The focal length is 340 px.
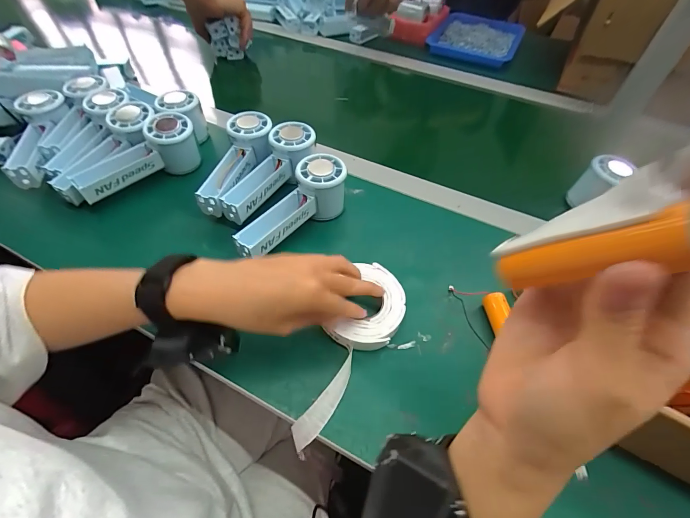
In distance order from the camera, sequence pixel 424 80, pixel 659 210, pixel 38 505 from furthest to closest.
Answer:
pixel 424 80 > pixel 38 505 > pixel 659 210

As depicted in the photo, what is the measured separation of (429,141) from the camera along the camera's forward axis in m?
0.954

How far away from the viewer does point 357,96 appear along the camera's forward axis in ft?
2.727

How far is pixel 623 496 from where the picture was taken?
0.250 m

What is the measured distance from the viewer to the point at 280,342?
1.085ft

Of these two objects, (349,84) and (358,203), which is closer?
(358,203)

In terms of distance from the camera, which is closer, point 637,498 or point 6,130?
point 637,498

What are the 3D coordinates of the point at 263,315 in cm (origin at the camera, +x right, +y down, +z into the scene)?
(-6.1, 4.2, 25.2)

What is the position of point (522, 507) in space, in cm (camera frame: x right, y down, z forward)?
(8.1, 11.3, 15.3)

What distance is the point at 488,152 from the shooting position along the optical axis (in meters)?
0.944

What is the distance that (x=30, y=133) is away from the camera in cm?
44.5

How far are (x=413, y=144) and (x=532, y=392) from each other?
92.5 cm

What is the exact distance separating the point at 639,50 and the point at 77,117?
86.0cm

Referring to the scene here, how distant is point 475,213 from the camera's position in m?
0.424

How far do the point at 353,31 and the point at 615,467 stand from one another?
80.2 cm

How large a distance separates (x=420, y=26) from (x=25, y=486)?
2.761ft

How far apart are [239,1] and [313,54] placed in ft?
0.655

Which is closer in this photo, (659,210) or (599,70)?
(659,210)

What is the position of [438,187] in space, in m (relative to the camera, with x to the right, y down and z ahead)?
(0.125, -0.095, 0.450)

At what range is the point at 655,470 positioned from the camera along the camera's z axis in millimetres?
257

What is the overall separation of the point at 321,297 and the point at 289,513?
296mm

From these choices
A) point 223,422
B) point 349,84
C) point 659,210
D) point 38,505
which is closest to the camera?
point 659,210

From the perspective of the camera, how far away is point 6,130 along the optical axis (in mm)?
475
